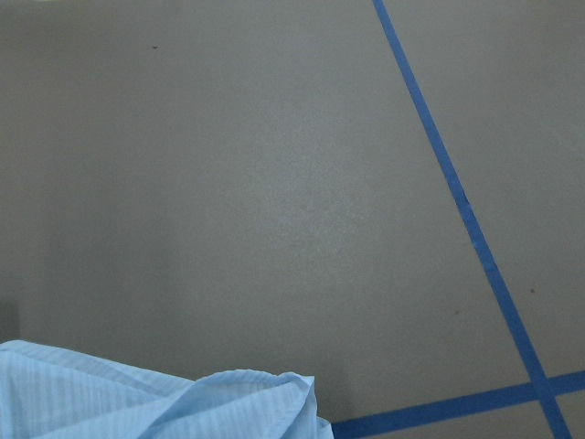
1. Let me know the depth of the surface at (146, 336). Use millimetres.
250 millimetres
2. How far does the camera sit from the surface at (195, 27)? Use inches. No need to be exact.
15 inches
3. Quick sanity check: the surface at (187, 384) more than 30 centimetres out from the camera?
No
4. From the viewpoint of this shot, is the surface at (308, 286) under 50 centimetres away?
Yes
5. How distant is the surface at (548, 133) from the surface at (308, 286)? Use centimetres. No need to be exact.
24 centimetres
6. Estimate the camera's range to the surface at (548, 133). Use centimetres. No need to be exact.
35 centimetres
